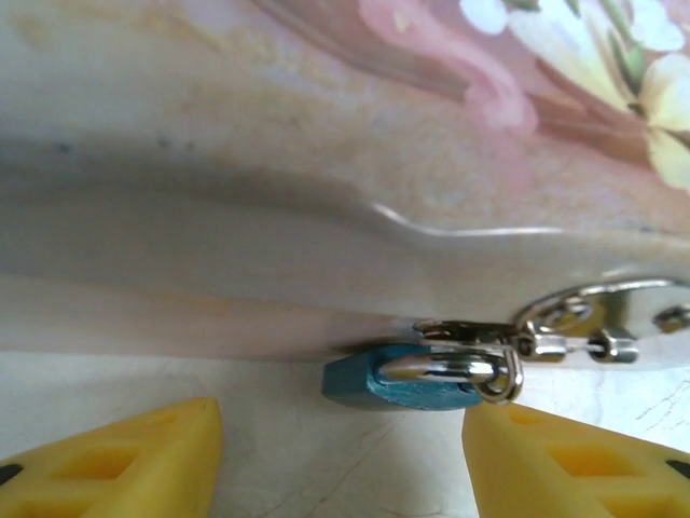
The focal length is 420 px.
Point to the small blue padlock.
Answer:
(395, 386)

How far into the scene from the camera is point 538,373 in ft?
0.421

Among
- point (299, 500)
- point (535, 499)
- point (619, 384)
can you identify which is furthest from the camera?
point (619, 384)

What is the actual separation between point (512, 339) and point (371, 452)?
5.4cm

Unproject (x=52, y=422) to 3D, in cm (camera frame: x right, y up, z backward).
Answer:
(-6.0, -3.4, -8.7)

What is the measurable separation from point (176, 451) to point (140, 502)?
0.012 meters

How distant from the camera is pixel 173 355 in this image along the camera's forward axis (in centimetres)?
9.7

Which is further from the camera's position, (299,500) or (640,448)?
(299,500)

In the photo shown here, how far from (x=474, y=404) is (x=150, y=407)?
0.070 m

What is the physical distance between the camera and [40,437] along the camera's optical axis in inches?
3.37

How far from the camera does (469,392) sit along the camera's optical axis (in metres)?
0.081

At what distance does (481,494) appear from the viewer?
8.4 cm

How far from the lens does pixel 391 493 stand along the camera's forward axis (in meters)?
0.103

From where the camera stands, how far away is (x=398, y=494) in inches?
4.08

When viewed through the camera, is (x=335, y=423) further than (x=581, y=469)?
Yes

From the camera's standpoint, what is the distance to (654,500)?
0.057 m

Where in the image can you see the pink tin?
(323, 162)

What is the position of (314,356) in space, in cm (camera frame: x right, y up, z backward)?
(-0.6, -2.3, -10.1)
